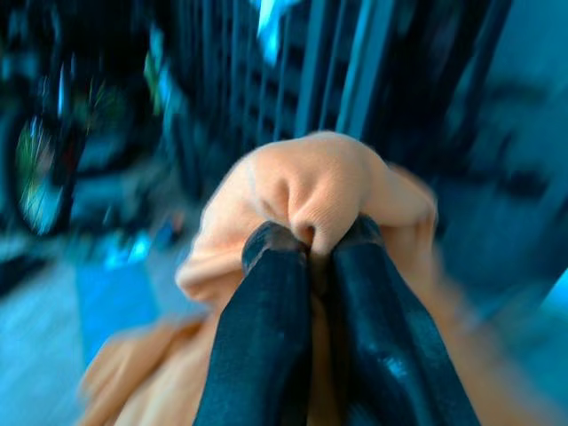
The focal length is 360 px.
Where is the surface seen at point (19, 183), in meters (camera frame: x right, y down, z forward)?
(-0.713, -0.066, 0.972)

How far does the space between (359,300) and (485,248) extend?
3.408ft

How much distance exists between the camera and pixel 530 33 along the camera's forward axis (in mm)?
847

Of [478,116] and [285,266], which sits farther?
[478,116]

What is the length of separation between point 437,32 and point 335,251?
1042 mm

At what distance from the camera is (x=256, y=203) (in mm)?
91

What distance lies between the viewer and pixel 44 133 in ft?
3.79

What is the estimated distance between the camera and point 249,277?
71mm

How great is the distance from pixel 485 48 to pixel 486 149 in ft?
0.82

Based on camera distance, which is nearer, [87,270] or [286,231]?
[286,231]

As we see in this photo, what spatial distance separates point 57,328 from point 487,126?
4.055ft

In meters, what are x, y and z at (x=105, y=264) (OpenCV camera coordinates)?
(-0.567, 0.180, 1.146)

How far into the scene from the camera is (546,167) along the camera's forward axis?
860mm

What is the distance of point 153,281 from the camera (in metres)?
1.10

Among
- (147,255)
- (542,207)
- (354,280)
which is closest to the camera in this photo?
(354,280)

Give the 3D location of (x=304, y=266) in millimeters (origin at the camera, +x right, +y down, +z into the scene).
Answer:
(5, 12, 74)

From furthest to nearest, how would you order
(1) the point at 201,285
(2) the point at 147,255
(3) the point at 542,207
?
1. (2) the point at 147,255
2. (3) the point at 542,207
3. (1) the point at 201,285

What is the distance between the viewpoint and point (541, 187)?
0.87 meters

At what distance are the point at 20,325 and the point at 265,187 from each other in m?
1.15

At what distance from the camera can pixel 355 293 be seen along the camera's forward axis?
64 mm

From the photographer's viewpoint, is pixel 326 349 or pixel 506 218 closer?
pixel 326 349

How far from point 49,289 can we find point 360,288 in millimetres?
1229

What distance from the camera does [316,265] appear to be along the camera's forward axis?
79 millimetres
